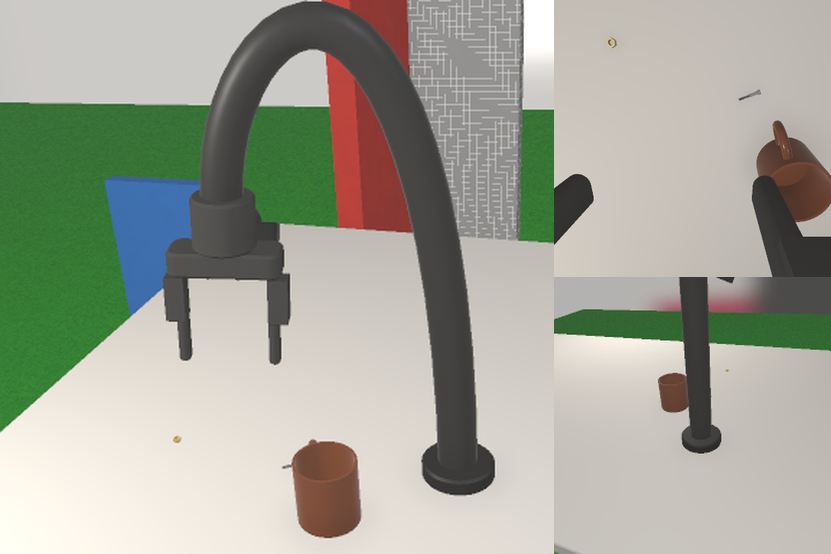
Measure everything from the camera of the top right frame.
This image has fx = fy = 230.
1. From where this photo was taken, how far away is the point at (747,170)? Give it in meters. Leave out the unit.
0.32
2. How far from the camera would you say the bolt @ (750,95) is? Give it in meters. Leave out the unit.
0.29
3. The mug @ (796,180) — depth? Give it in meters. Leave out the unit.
0.31
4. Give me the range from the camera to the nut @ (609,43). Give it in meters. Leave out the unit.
0.30
